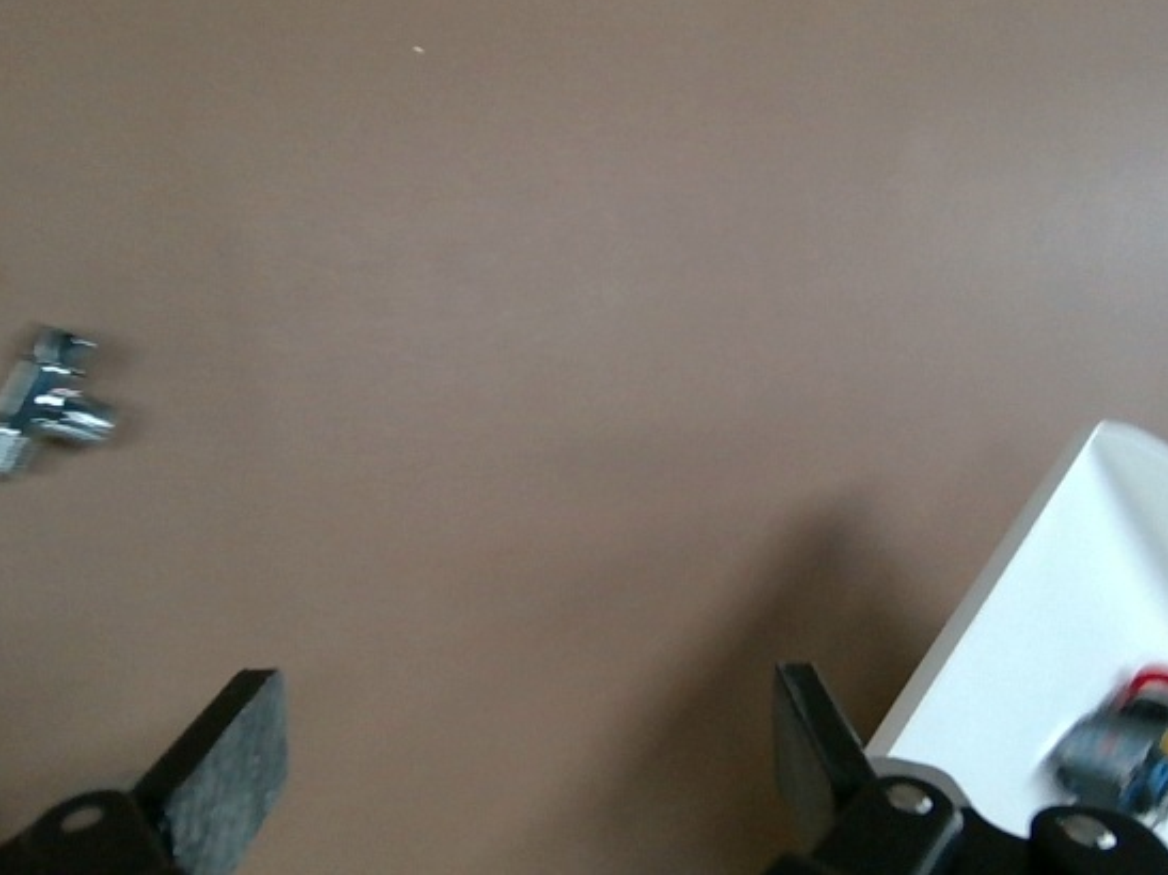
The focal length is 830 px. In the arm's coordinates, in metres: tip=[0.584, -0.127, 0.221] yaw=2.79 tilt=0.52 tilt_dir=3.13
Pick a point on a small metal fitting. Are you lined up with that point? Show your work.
Small metal fitting: pixel (39, 406)
Going straight down, the gripper lands at: (318, 551)
Gap right in the picture ≈ -0.107 m
Gap up in the picture ≈ 0.064 m
Picture right, in the arm's axes = (cos(yaw), sin(yaw)) = (cos(2.79), sin(2.79)) = (-0.939, 0.344)
Picture up, in the arm's axes = (-sin(yaw), cos(yaw)) = (-0.344, -0.939)
Move = gap right · picture right + gap up · picture up = -0.107 · (-0.939, 0.344) + 0.064 · (-0.344, -0.939) = (0.078, -0.097) m
New position = tip + move = (0.584, -0.127) + (0.078, -0.097) = (0.662, -0.224) m
Length of the move = √(0.078² + (-0.097)²) = 0.124 m
Lined up (within 0.02 m)? 0.124 ≥ 0.02, so no
